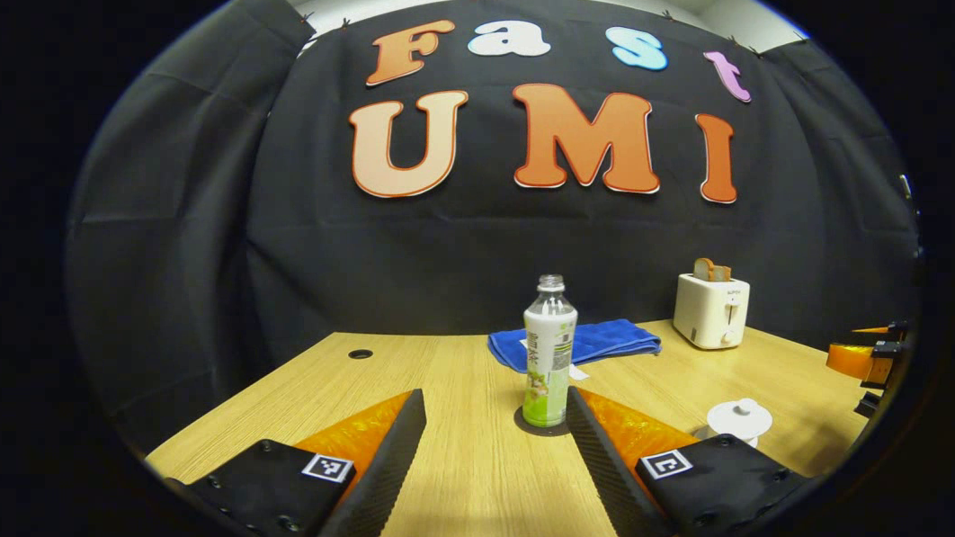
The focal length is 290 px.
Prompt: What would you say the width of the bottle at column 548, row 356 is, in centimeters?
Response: 5.5 centimeters

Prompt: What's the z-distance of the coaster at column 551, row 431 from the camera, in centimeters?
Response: 33.0 centimeters

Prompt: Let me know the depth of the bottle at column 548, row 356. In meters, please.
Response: 0.317 meters

